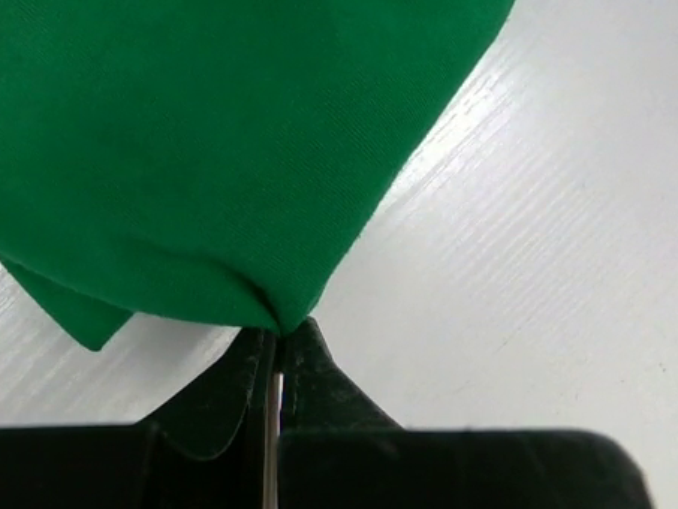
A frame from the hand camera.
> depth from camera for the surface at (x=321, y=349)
114 millimetres
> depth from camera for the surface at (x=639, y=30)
191 millimetres
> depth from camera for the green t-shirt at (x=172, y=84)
132 millimetres
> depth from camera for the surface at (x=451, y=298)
193 millimetres
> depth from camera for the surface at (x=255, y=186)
139 millimetres
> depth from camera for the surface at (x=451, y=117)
177 millimetres
